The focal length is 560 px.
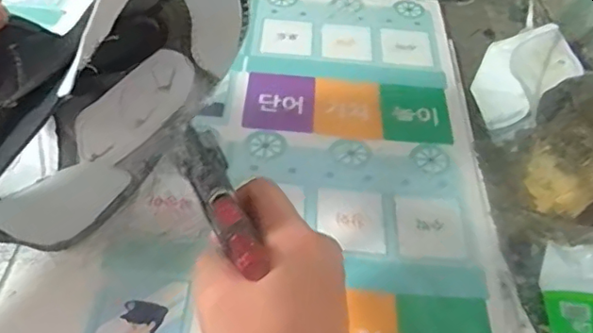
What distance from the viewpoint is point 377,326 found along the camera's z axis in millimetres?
435

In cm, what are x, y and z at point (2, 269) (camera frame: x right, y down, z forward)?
(-22.8, 8.0, 44.0)

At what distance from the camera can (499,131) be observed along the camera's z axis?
58.3 cm

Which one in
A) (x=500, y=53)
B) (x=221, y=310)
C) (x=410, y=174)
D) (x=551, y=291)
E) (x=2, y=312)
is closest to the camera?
(x=221, y=310)

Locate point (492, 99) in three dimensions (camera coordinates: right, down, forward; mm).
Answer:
(212, -72, 607)

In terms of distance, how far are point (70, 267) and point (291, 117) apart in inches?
10.17

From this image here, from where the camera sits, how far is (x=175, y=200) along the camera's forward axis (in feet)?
1.636

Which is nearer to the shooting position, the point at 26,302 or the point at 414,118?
the point at 26,302

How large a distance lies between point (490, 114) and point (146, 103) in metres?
0.354

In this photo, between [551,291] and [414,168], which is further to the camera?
[414,168]

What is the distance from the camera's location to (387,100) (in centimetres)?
61.3

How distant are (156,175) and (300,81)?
0.196 meters

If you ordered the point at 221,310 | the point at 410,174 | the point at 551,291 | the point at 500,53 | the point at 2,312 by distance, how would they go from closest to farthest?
1. the point at 221,310
2. the point at 2,312
3. the point at 551,291
4. the point at 410,174
5. the point at 500,53

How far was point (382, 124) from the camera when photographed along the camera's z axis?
587 millimetres

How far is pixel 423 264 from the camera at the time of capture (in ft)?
1.555

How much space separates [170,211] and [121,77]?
12.0cm

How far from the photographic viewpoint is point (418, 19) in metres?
0.716

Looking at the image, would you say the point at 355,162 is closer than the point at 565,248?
No

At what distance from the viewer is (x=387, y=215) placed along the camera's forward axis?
0.506 meters

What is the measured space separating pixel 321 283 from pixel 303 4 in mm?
507

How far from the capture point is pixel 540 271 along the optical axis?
47.6cm

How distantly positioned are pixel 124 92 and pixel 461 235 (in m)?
0.316

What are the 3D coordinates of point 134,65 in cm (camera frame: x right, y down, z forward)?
(-13.1, -8.1, 45.7)
